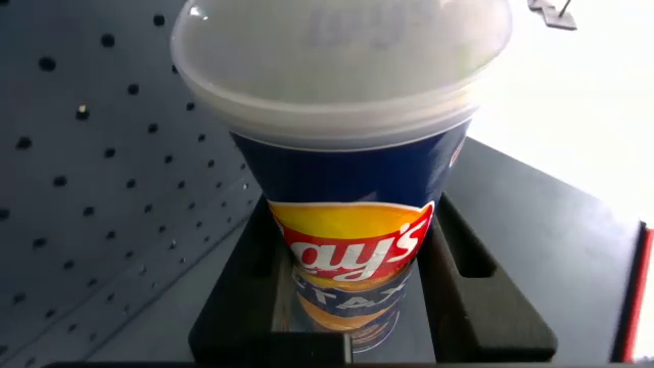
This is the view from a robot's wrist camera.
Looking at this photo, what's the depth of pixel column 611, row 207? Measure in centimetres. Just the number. 31.9
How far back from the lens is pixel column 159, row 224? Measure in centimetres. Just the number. 24.6
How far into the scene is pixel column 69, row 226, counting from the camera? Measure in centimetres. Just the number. 19.4
